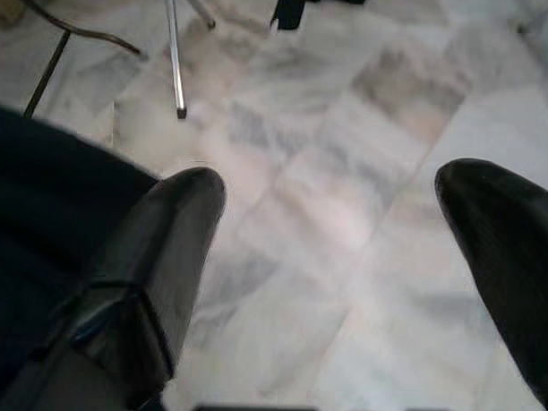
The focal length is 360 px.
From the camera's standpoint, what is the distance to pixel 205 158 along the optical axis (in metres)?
0.942

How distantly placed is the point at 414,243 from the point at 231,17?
94.7 cm

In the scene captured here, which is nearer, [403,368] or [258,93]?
[403,368]

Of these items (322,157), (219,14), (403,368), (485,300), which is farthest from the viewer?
(219,14)

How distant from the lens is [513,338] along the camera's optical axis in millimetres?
72

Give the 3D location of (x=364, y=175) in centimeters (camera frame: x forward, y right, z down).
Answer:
(89.7, 22.6, -7.4)

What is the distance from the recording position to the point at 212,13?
4.019ft

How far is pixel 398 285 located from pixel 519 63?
2.592ft

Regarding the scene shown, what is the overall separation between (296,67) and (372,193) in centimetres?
46.9

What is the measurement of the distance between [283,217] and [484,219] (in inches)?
30.78

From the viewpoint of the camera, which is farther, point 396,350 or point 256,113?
point 256,113

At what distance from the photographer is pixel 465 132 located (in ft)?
3.075

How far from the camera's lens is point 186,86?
41.92 inches

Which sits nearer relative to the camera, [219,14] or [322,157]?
[322,157]

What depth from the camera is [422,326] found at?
2.404ft

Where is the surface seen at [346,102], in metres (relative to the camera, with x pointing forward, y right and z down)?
(1.002, 0.201, -0.289)

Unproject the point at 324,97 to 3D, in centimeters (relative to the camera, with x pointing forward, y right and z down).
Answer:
(101.7, 14.3, -30.8)

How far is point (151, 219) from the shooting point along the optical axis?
0.069 metres

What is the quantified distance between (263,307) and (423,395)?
349 millimetres

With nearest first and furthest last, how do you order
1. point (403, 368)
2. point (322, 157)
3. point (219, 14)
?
point (403, 368)
point (322, 157)
point (219, 14)

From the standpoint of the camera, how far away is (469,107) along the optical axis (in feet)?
3.194

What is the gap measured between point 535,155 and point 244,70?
0.826m

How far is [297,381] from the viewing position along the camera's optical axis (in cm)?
70.1
